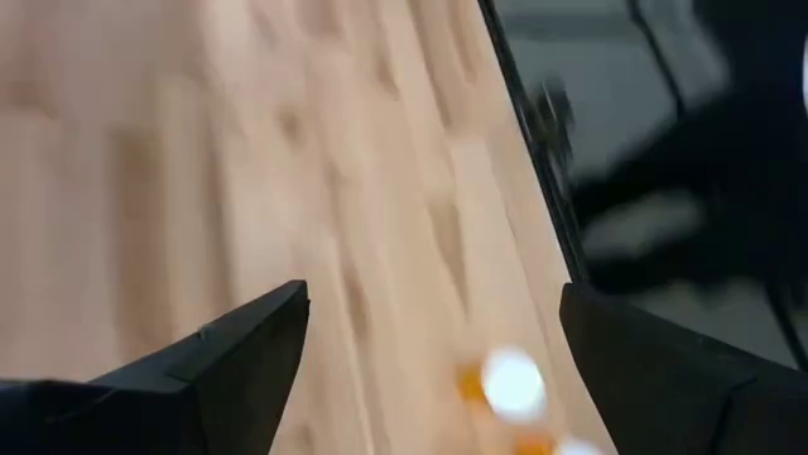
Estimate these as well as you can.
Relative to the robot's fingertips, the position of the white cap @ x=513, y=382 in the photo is lower.
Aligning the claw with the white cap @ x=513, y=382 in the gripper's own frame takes 7 centimetres to the right and 16 centimetres down.
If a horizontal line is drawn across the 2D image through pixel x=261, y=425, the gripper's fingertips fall above it.
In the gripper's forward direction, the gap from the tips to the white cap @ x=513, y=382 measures 16 centimetres.
